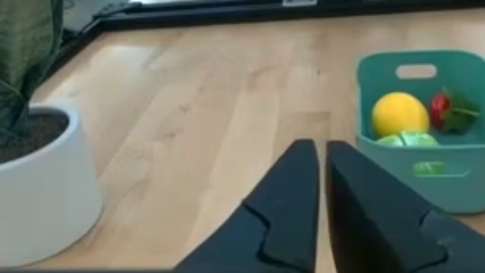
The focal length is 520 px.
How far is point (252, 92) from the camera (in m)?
0.542
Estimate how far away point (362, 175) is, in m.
0.087
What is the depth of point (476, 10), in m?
0.708
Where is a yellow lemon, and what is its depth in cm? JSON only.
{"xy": [397, 113], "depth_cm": 39.2}
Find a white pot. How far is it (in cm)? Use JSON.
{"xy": [24, 202], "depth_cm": 32.8}
